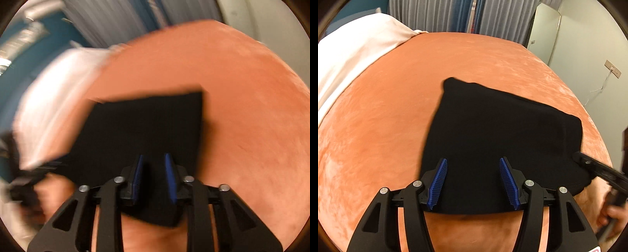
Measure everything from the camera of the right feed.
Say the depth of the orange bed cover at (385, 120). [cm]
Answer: approximately 19.8 cm
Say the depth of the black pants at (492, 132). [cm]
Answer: approximately 19.3 cm
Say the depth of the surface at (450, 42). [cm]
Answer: approximately 61.9 cm
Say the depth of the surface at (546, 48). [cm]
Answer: approximately 151.5 cm
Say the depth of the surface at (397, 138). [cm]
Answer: approximately 17.9 cm
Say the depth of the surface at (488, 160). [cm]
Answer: approximately 16.1 cm
